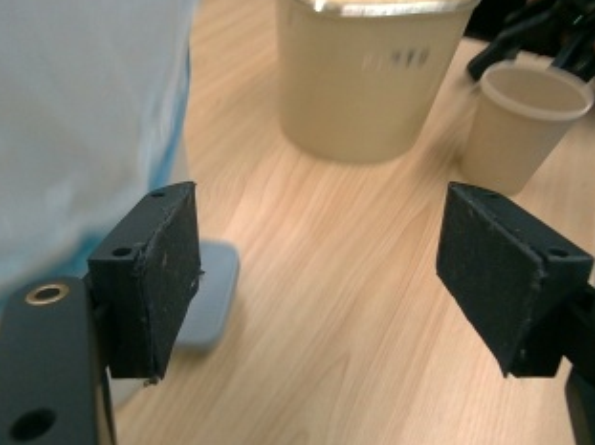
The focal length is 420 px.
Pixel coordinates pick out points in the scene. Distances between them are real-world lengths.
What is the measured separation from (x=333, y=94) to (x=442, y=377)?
0.21 metres

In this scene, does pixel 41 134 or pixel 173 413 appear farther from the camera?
pixel 173 413

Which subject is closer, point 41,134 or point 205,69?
point 41,134

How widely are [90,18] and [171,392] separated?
0.626 feet

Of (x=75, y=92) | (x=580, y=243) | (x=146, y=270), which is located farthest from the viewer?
(x=580, y=243)

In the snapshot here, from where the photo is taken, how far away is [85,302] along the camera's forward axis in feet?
0.23

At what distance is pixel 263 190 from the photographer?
13.22 inches

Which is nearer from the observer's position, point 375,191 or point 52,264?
point 52,264

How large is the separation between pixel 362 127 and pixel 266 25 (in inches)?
12.20

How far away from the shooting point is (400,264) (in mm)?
289

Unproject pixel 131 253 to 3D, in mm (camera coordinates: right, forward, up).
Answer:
(-30, 75, -6)

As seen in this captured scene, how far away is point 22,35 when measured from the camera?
80 millimetres

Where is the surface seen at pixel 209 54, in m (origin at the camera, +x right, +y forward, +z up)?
(-0.105, 0.493, 0.201)

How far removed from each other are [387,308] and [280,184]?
0.445 feet

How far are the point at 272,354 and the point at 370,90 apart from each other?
0.20 m

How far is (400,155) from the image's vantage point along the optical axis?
37.4 centimetres

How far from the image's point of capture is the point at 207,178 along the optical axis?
0.34 meters

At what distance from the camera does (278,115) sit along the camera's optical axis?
0.41m

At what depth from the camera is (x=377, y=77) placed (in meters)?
0.30

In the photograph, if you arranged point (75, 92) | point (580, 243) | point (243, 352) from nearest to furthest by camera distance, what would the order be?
point (75, 92), point (243, 352), point (580, 243)

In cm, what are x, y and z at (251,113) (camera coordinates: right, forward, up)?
(-4.5, 41.0, 10.8)

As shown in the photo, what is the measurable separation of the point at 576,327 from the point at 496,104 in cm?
25.9

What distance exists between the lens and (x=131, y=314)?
76mm
